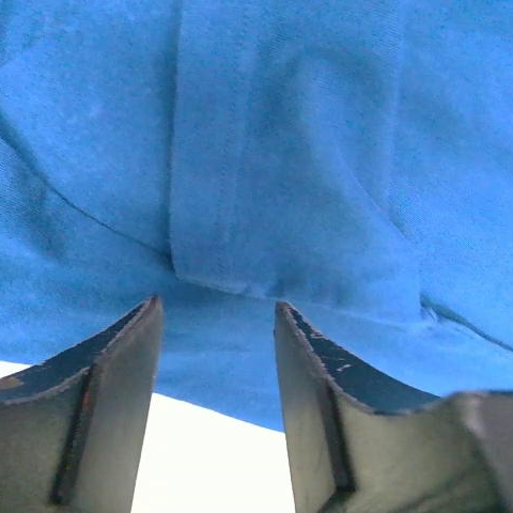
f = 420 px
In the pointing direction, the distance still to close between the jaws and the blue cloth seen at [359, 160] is 0.053 m.
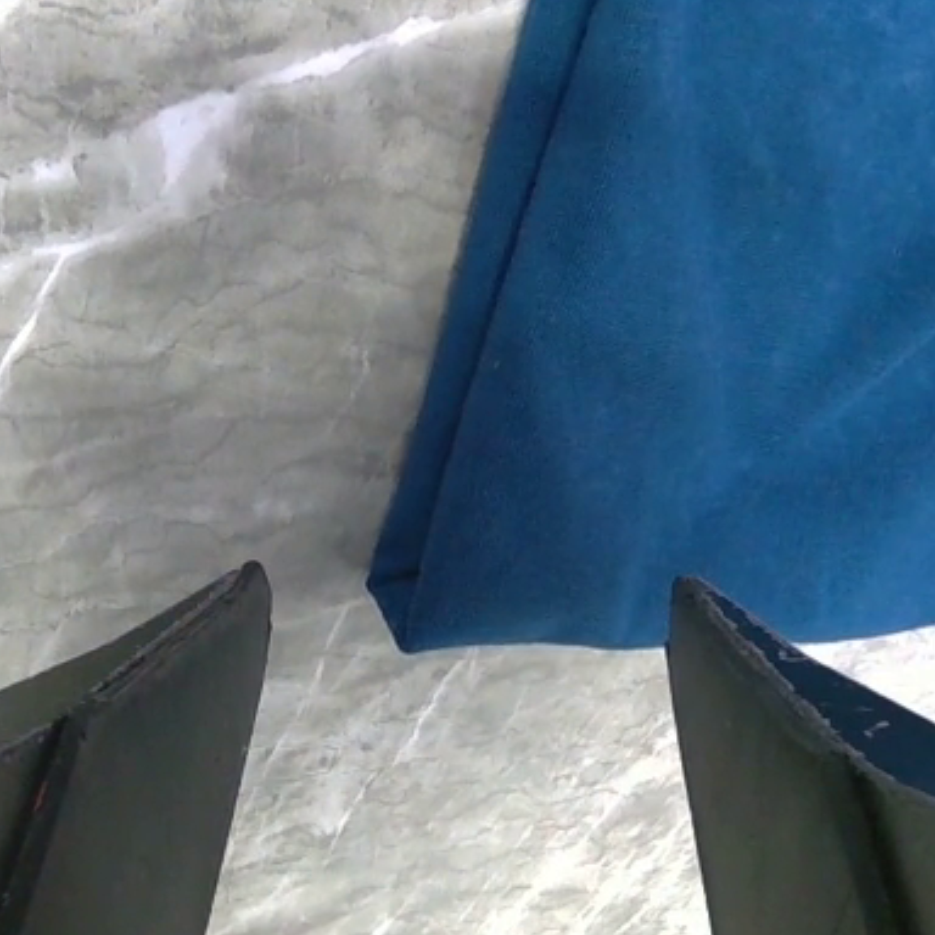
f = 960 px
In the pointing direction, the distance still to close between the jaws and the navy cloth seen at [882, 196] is 0.084 m.
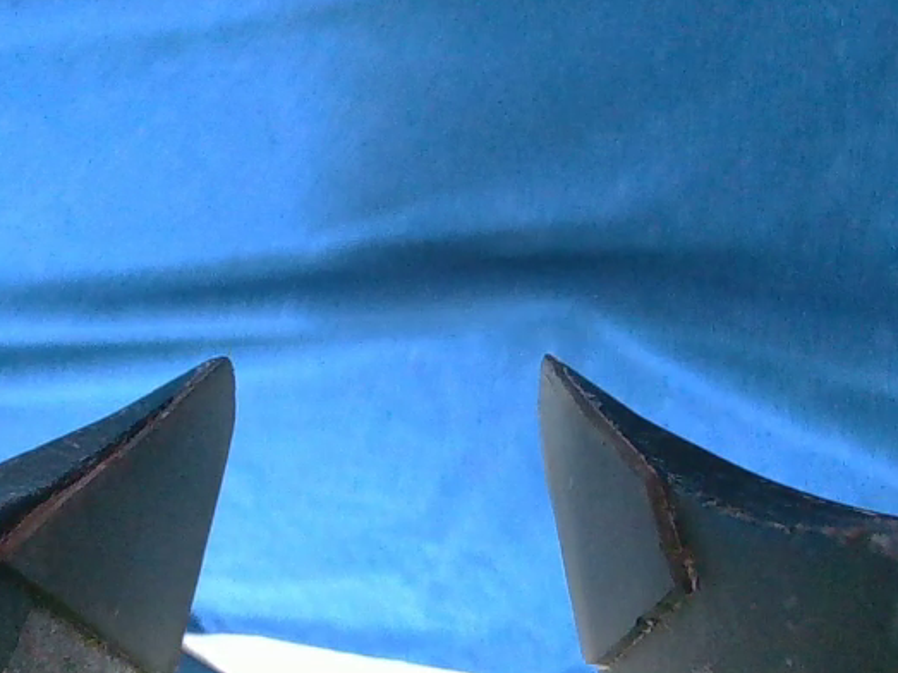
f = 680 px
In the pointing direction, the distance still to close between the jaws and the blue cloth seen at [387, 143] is 0.045 m.
